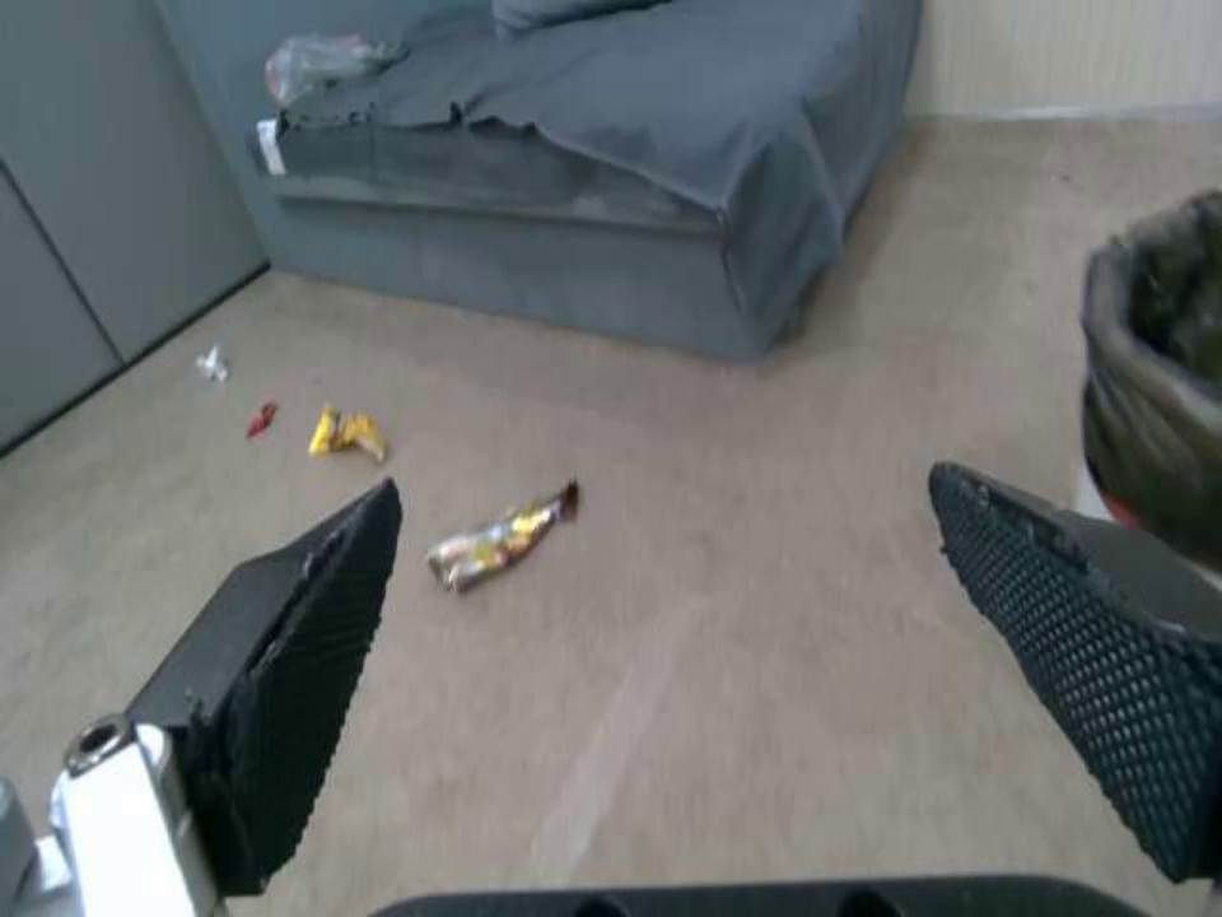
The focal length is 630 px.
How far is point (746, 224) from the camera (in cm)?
77.6
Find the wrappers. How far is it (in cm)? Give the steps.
Position in the image: (499, 535)
Edge pixels: (434, 574), (578, 503)
Size in the image = sqrt((578 - 434)^2 + (574 - 503)^2) = 161 px
Real size: about 19.9 cm
Depth = focal length * real size / size in the image = 630 * 19.9 / 161 = 77.9 cm
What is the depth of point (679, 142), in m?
0.792
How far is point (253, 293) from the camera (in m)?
1.650
